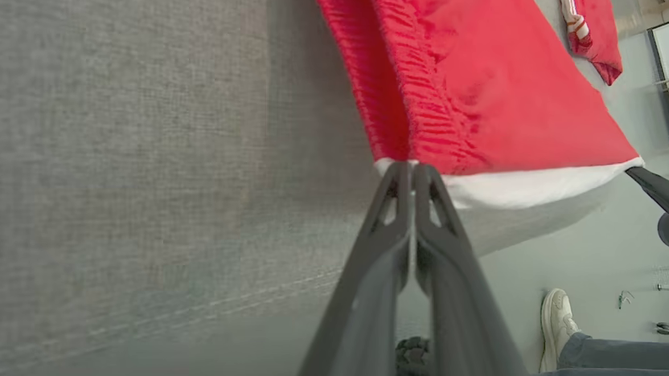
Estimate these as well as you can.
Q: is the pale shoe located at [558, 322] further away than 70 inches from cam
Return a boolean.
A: False
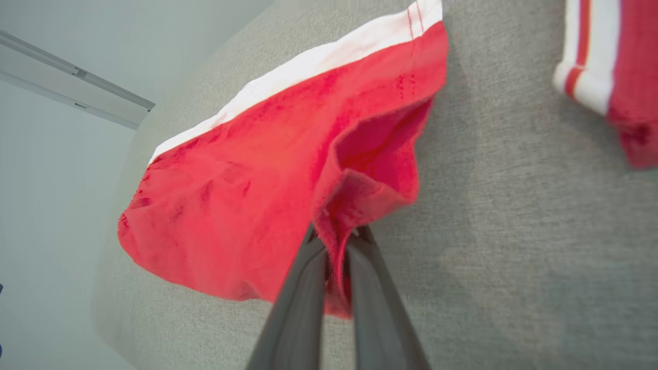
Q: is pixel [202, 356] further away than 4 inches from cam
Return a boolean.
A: True
